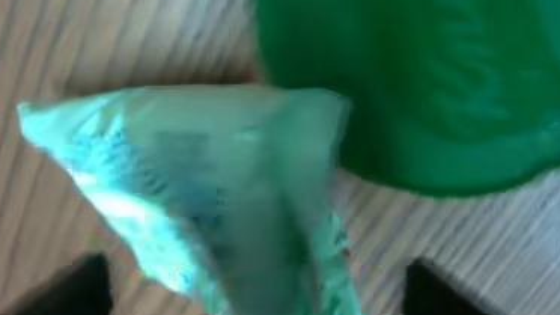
[request] Along the gripper's pointing direction, would the green lid at (468, 11) lie beyond a 5 cm advance?
[reply] yes
[request] left or right to line up w/ the green lid at (468, 11)?
[reply] right
